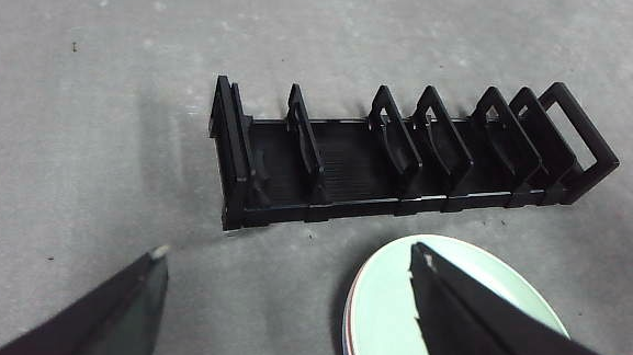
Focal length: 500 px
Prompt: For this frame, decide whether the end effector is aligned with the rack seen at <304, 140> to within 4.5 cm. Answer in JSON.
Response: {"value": false}

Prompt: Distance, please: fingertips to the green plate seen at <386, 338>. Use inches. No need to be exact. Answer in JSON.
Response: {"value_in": 13}

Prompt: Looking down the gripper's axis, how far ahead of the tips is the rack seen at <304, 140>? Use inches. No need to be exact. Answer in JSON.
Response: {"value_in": 13}

